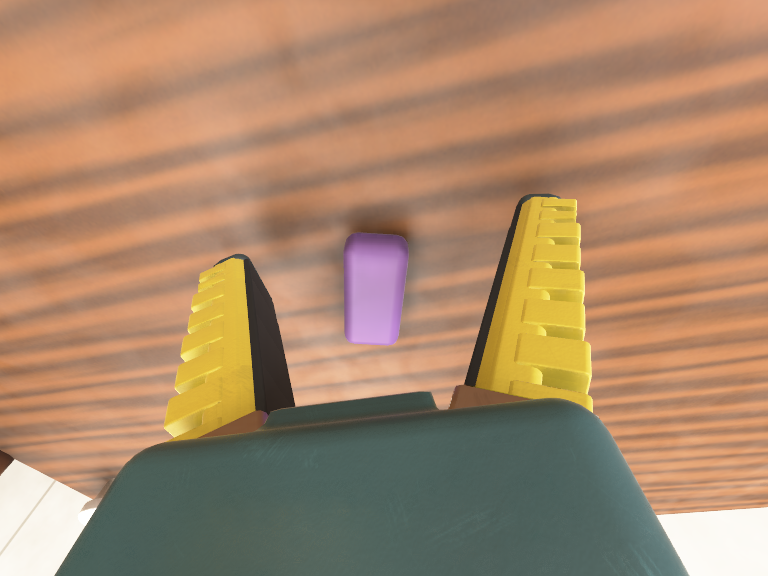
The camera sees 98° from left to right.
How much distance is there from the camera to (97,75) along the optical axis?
12.1 centimetres

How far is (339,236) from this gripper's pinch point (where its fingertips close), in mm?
31

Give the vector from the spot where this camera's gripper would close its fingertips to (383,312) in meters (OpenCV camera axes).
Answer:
(0.001, 0.026, 0.025)

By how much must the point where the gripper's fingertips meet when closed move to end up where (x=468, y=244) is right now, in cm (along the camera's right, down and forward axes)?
(4.2, -0.8, 2.2)

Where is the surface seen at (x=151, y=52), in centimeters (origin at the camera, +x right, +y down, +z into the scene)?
(-8.2, -8.3, 11.7)

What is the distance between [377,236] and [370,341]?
0.193ft

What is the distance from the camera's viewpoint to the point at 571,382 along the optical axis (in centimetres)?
6.3

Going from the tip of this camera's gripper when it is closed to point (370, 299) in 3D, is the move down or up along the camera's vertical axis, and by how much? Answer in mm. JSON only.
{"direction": "down", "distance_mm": 19}

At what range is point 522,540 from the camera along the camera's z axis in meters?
0.035

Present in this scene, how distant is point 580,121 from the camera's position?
0.128m

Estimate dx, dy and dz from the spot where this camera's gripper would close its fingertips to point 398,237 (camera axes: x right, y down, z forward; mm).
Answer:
(8, -10, 13)

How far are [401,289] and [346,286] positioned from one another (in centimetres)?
2.6

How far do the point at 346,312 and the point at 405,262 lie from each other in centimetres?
4.2

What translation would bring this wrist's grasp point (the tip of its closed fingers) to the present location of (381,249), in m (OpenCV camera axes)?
(0.000, -0.003, 0.006)

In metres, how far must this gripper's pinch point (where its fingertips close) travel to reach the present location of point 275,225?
0.055

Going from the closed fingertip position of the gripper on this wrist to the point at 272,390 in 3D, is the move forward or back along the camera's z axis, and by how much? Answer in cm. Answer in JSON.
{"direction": "back", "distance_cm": 5.5}

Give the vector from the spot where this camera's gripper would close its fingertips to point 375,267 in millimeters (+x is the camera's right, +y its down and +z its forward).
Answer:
(-3, 4, 9)

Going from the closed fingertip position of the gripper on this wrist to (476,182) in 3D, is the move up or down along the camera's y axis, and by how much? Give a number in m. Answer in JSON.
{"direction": "up", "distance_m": 0.032}

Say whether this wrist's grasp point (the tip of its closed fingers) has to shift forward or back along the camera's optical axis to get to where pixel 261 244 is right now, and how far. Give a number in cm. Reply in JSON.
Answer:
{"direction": "forward", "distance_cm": 2.3}

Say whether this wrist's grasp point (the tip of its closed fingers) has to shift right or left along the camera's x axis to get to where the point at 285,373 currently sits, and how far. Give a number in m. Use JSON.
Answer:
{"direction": "left", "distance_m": 0.032}
